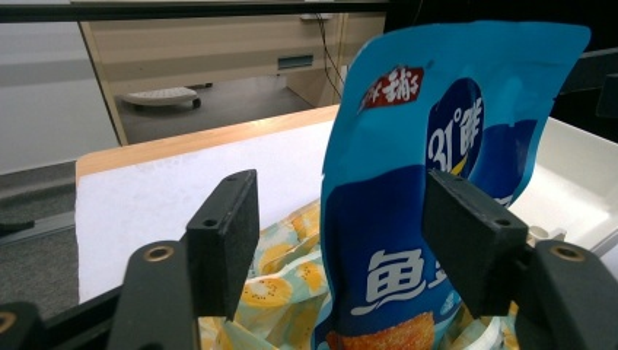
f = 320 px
**Question:** Does pixel [22, 45] or the point at [283, 279] sit farther from the camera?
**Answer:** pixel [22, 45]

**Question:** Please tell me the depth of pixel [110, 226] as seen from the camera.
**Answer:** 359 millimetres

**Question:** Work out how far the pouch at [439, 146] is from the camera's viewpoint.
**Answer:** 136 millimetres

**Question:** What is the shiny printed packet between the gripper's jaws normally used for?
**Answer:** It is normally used to hold and keep a packaged snack fresh.

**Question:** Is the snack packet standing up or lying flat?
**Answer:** Roughly upright

**Question:** Which is further off, pixel [413, 325] or pixel [3, 223]?
**Answer:** pixel [3, 223]

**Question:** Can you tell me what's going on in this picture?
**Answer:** A black gripper is positioned around a blue snack packet with Chinese writing, with fruit-patterned material beneath it on a white-topped table.

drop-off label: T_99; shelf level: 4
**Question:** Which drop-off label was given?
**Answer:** The drop-off label given is T_99.

